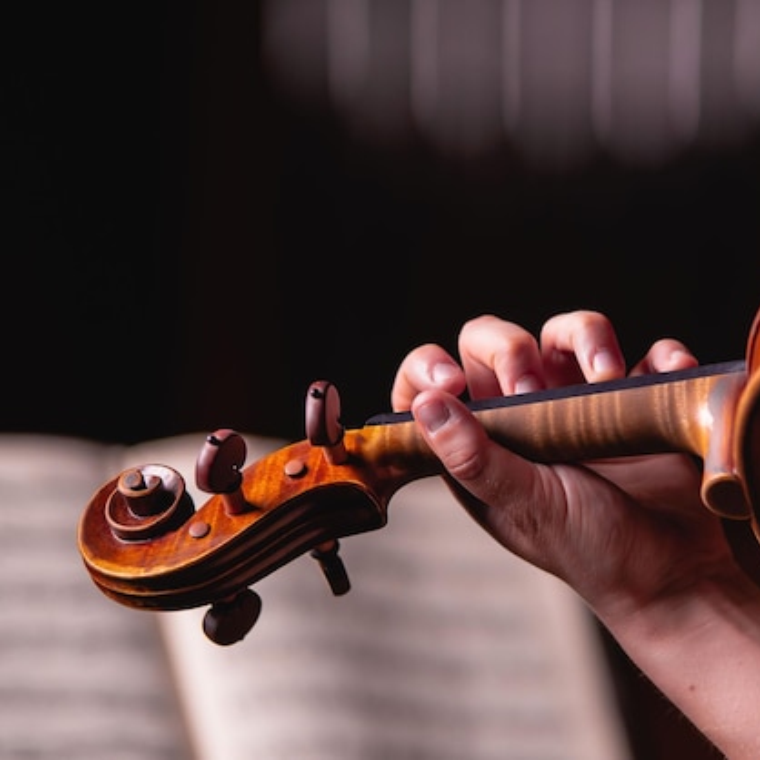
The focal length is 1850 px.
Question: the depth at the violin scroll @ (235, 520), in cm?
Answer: about 59.7 centimeters

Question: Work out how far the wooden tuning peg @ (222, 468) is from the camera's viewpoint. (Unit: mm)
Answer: about 578 millimeters

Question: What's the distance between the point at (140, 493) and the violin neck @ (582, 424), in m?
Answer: about 0.143 meters

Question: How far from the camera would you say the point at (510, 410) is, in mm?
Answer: about 592 millimeters

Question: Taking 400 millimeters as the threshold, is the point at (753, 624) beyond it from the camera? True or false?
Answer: true

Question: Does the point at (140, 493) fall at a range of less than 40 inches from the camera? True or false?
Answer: true

